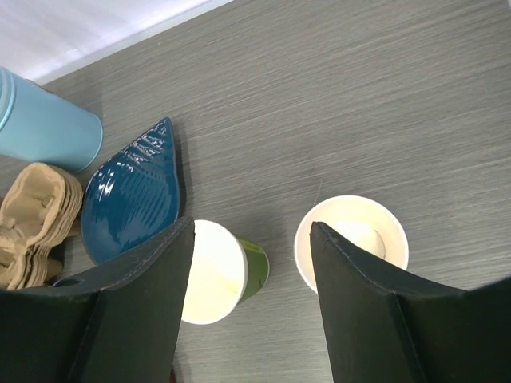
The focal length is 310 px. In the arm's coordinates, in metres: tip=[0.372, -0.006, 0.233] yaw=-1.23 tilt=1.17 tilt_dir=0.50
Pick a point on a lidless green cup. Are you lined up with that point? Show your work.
Lidless green cup: pixel (229, 270)
Where the gripper would land if it went straight down: (305, 250)
Gap right in the picture ~ -0.060 m
Gap up in the picture ~ -0.017 m
Picture right, in the arm's axes = (cos(yaw), sin(yaw)) = (cos(-1.23), sin(-1.23)) = (0.334, -0.942)
Picture up, in the arm's axes = (-sin(yaw), cos(yaw)) = (0.942, 0.334)
Move = gap right * picture right + gap up * picture up = -0.060 * (0.334, -0.942) + (-0.017) * (0.942, 0.334) = (-0.036, 0.051) m
New position = tip + move = (0.372, -0.006) + (-0.036, 0.051) = (0.336, 0.045) m
Length of the move = sqrt((-0.036)**2 + 0.051**2) = 0.062 m
Lined up (within 0.02 m)? 0.062 >= 0.02, so no
